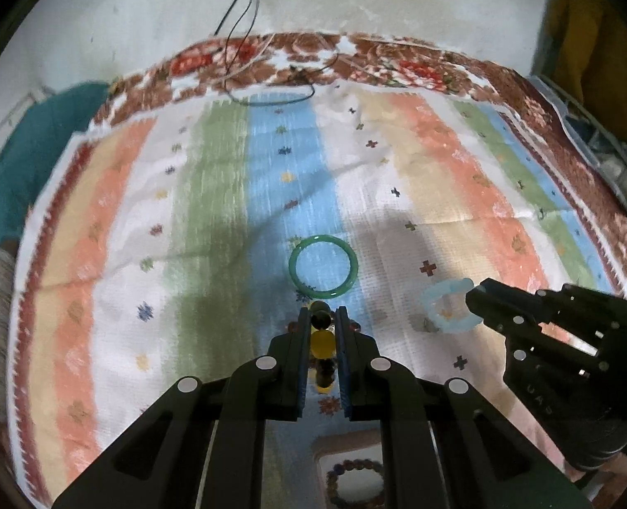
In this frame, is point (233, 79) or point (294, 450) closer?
point (294, 450)

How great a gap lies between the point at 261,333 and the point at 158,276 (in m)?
0.142

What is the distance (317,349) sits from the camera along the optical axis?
114mm

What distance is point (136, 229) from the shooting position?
0.955 feet

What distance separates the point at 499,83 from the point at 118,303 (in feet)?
3.918

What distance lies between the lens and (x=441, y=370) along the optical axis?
0.710 ft

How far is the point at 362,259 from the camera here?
0.280m

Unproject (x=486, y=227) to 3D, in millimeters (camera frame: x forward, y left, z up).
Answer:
(310, -254, 41)

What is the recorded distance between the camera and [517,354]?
8.4 cm

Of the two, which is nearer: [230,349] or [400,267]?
[230,349]

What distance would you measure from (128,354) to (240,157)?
0.313 metres

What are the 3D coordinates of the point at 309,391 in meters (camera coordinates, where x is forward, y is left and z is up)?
(0.210, 0.005, -0.126)

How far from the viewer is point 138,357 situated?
0.209 m

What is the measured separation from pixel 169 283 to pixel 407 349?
0.267 metres

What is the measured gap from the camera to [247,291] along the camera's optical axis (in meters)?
0.260

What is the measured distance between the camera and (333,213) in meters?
0.308

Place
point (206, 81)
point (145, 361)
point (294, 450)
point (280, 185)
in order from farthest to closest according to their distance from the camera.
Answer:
1. point (206, 81)
2. point (280, 185)
3. point (145, 361)
4. point (294, 450)
